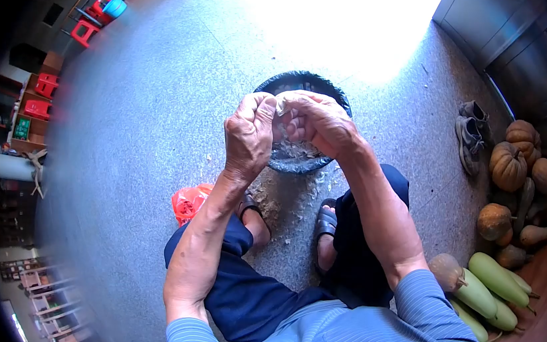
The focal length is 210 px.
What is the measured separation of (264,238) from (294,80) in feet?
1.708

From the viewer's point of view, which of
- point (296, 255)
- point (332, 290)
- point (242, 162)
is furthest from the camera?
point (296, 255)

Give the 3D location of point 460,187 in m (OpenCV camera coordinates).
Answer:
(0.785, 0.059, 0.591)

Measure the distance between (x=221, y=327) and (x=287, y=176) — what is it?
559 mm

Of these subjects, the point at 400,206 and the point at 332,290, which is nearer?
the point at 400,206

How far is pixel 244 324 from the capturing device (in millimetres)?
325

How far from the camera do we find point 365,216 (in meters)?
0.299

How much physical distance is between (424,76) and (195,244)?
104.2cm

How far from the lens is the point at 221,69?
2.934 feet

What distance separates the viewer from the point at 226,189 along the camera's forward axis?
0.266 m

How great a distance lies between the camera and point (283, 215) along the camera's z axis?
75.6 centimetres

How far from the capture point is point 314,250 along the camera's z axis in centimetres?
69.7

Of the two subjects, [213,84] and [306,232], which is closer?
[306,232]

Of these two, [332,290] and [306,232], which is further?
[306,232]

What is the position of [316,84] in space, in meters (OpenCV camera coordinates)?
(0.115, -0.240, 0.520)

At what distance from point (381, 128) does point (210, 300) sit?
77.9cm

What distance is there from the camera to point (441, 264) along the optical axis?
0.476 metres

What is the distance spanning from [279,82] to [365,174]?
369 millimetres

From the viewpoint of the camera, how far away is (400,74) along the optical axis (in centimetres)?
70.2

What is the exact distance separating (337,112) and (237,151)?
0.144 meters

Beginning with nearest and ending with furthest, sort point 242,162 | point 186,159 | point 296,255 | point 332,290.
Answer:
1. point 242,162
2. point 332,290
3. point 296,255
4. point 186,159

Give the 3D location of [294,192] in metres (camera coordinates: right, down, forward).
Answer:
(0.079, 0.080, 0.754)

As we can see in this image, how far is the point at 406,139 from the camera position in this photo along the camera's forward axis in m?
0.676
